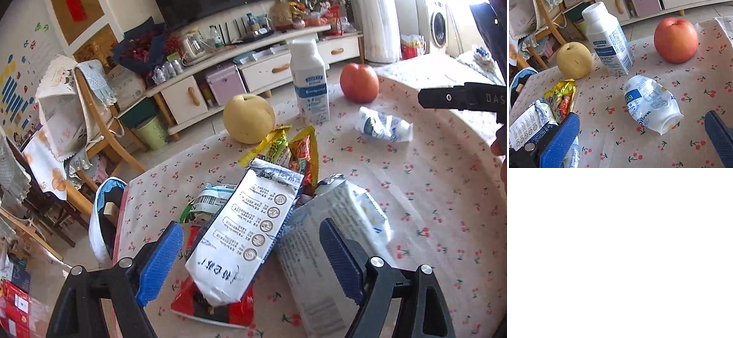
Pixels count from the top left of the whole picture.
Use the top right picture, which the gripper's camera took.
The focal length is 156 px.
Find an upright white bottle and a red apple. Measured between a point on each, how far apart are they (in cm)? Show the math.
Upright white bottle: pixel (606, 44), depth ≈ 24.1 cm
Red apple: pixel (676, 40), depth ≈ 23.4 cm
Gap across the image ≈ 10.9 cm
Depth gap = 24.1 - 23.4 = 0.7 cm
Distance = √(gap across the image² + depth gap²) = √(10.9² + 0.7²) = 10.9 cm
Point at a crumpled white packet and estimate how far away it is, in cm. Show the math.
Location: (652, 105)
Edges: (634, 119), (665, 88)
Span in the image = √((665 - 634)² + (119 - 88)²) = 44 px
Actual span ≈ 6.1 cm
Depth = focal length · actual span / span in the image = 156 · 6.1 / 44 = 21.6 cm
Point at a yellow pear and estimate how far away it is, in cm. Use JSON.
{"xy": [574, 60], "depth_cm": 29.3}
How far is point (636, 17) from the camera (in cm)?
129.7
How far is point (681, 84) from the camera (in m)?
0.229
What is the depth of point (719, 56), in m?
0.235
